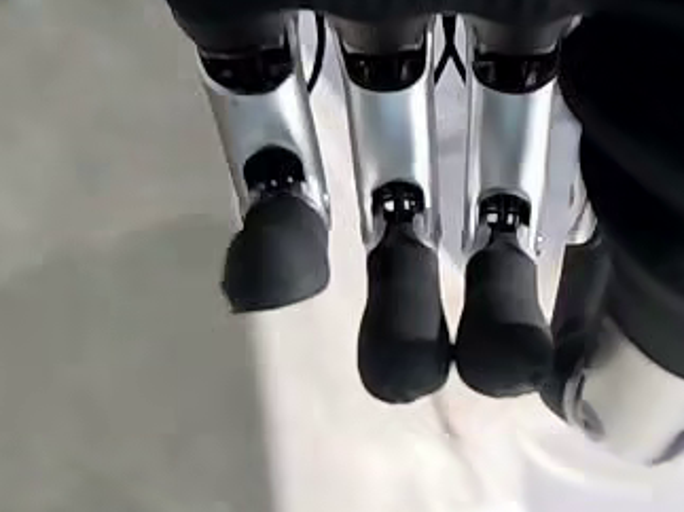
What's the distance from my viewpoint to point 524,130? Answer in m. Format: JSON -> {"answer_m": 0.127}
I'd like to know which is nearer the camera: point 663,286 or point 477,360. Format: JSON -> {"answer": "point 663,286"}
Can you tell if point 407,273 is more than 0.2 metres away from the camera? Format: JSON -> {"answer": false}
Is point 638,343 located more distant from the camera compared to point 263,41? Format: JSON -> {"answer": false}
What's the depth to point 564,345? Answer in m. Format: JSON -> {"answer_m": 0.116}
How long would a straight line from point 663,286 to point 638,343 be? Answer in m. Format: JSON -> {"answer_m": 0.017}
